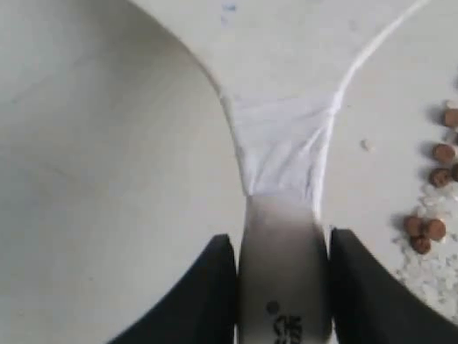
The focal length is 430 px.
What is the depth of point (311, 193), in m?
0.103
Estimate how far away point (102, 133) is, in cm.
16.4
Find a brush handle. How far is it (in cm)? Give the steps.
Position in the image: (283, 311)
Opposite edges: (239, 286), (326, 286)
Span in pixels = 326 - 239 = 87 px
Real span ~ 1.9 cm
Distance from the camera = focal length * real span / span in pixels = 430 * 1.9 / 87 = 9.4 cm
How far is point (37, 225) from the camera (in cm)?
16.8
